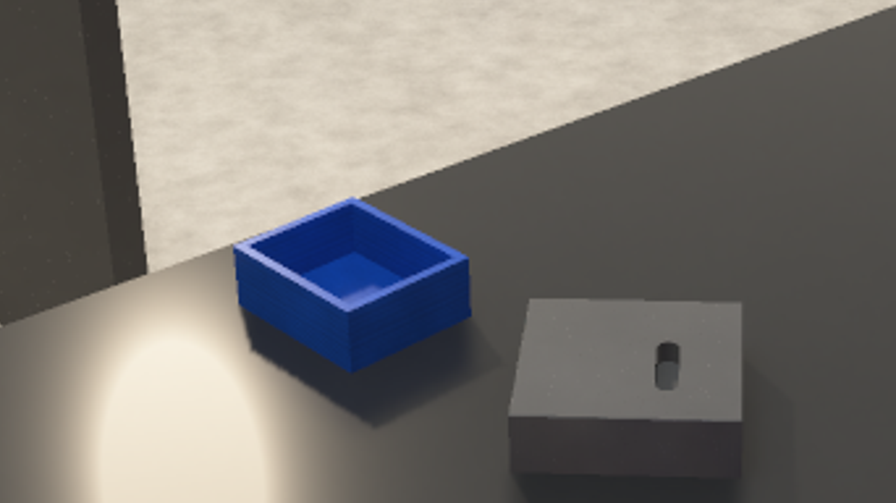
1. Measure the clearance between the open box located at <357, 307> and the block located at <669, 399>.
about 4.7 cm
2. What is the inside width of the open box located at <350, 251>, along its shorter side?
about 6.8 cm
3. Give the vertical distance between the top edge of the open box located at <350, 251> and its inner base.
about 3.0 cm
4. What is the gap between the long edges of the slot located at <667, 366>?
about 1.1 cm
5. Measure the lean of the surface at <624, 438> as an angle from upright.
about 0°
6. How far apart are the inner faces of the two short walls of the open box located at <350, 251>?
about 8.5 cm
